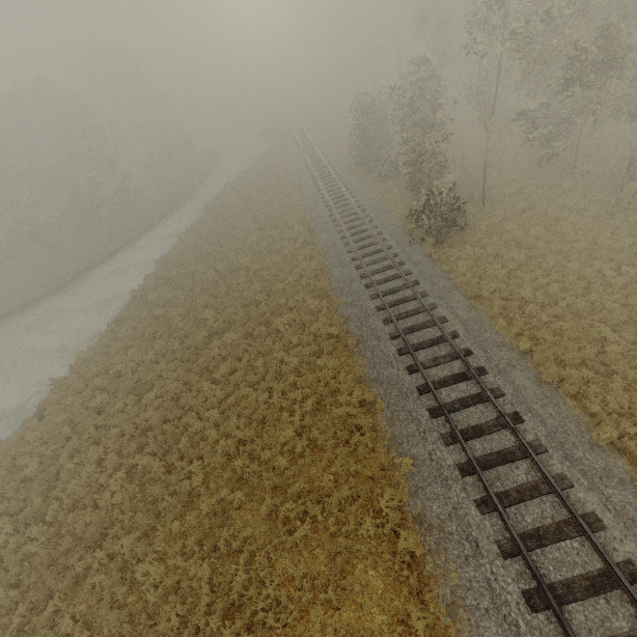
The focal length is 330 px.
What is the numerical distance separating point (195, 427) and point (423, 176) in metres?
19.6

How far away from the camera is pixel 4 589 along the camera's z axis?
36.2 ft

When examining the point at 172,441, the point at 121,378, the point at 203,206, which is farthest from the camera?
the point at 203,206

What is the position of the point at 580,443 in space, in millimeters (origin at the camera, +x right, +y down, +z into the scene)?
(7424, 3543, 9336)

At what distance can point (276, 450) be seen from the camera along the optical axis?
1212 cm

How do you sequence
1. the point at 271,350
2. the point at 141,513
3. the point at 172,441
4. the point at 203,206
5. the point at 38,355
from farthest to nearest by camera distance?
1. the point at 203,206
2. the point at 38,355
3. the point at 271,350
4. the point at 172,441
5. the point at 141,513

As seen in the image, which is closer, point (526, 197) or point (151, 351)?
point (151, 351)

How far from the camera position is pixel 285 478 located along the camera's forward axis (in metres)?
11.5

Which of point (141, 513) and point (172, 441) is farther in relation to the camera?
point (172, 441)

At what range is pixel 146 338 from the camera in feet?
66.1

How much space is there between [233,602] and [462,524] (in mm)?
6609

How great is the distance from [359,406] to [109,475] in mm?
10486

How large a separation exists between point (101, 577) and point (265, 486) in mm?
5507

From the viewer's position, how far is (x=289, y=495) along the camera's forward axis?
10837 millimetres

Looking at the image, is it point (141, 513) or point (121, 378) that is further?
point (121, 378)

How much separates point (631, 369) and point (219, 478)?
1432cm

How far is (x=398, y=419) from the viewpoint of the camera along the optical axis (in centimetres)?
1140

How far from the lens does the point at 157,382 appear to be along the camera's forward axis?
1652 cm

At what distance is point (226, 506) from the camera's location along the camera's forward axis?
1123 cm

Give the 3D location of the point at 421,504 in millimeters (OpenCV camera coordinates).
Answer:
(2917, 5260, 9323)

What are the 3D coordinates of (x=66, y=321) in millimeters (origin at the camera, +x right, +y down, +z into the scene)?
(-19625, 207, 26034)
